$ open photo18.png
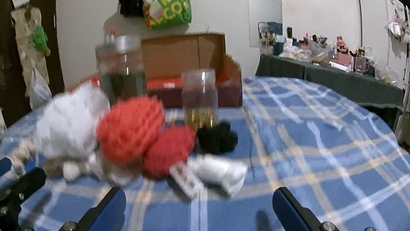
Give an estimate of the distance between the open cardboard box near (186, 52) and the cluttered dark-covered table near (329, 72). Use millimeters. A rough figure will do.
725
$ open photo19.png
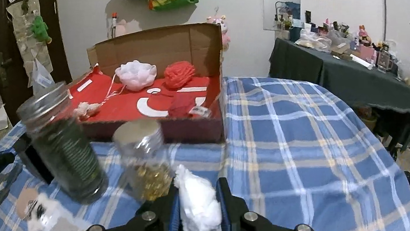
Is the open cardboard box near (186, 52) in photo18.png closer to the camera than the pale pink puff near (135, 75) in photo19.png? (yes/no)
No
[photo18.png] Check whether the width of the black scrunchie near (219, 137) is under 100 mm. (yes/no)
Yes
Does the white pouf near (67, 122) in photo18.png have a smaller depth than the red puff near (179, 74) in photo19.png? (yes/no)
Yes
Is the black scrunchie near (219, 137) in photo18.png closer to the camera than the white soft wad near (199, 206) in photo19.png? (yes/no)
No
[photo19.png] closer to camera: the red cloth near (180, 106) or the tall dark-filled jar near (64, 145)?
tall dark-filled jar
